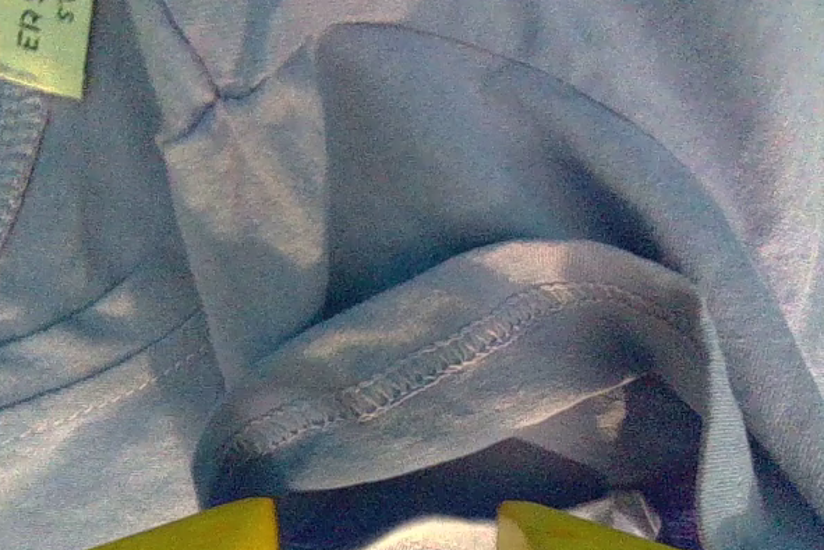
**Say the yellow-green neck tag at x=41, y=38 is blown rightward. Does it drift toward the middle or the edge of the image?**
the middle

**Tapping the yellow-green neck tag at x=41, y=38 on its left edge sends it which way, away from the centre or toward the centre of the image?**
toward the centre

